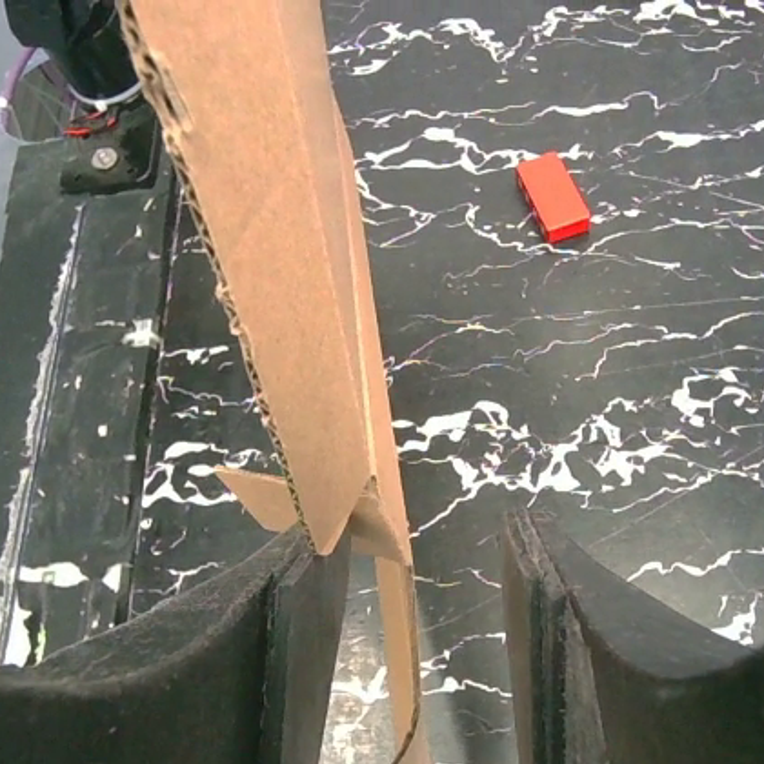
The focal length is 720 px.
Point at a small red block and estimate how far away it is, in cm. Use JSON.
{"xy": [555, 199], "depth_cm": 44.5}
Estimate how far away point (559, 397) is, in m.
0.409
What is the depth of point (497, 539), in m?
0.383
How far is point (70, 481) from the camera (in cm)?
42.7
